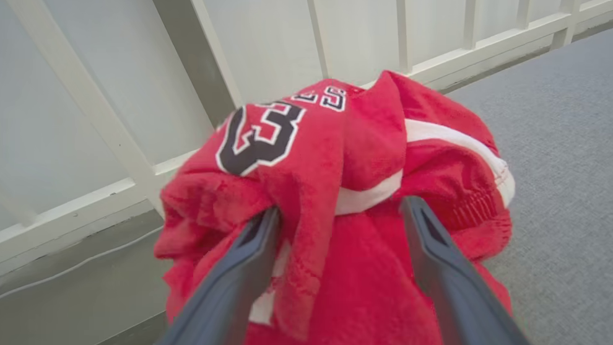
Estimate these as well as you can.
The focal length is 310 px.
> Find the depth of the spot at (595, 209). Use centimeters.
17.5 centimeters
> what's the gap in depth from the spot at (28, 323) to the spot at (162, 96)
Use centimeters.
22.6 centimeters
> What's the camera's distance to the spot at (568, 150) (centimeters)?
22.0 centimeters
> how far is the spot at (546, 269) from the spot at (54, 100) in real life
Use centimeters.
88.5 centimeters
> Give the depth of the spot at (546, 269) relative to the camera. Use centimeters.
15.6 centimeters
